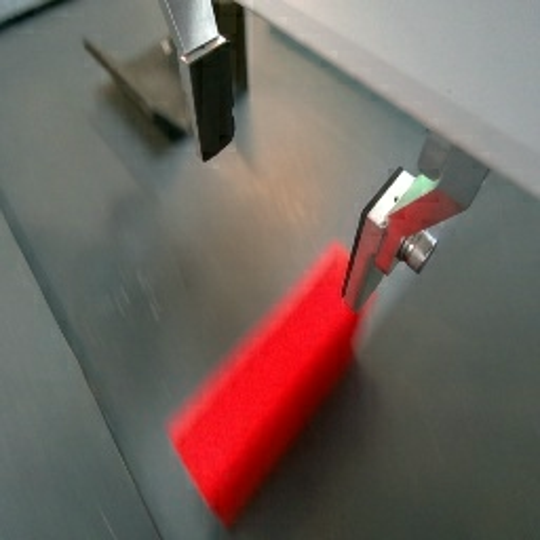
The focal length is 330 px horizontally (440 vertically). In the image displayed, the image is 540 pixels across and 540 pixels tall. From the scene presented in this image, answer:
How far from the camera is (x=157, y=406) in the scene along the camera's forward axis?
194 millimetres

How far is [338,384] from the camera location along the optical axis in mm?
195

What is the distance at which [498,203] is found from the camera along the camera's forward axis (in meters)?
0.255

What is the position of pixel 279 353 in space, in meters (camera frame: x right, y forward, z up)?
(0.007, 0.140, -0.027)

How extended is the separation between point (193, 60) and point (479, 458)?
0.207 metres

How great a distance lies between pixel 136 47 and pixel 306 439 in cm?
36.8

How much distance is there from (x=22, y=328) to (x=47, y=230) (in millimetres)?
86

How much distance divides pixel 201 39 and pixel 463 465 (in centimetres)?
20.4

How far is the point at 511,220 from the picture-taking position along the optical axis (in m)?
0.247

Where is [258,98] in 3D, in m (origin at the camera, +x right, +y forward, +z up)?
(-0.005, 0.327, 0.128)

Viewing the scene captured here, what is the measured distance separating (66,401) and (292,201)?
0.182 m

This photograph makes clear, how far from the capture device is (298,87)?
333 millimetres

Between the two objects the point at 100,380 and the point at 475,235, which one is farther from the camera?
the point at 475,235

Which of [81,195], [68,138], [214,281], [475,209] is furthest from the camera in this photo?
[68,138]

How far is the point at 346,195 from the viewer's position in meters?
0.265

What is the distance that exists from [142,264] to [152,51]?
0.213 m

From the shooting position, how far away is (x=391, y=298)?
0.221 meters

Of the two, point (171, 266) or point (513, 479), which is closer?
point (513, 479)

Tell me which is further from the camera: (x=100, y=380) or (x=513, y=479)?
(x=100, y=380)

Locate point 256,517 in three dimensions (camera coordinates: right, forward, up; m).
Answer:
(-0.004, 0.166, -0.094)

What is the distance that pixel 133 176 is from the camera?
0.924 ft

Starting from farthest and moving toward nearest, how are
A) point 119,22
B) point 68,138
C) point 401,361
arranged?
point 119,22 → point 68,138 → point 401,361

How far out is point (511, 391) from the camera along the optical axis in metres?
0.191
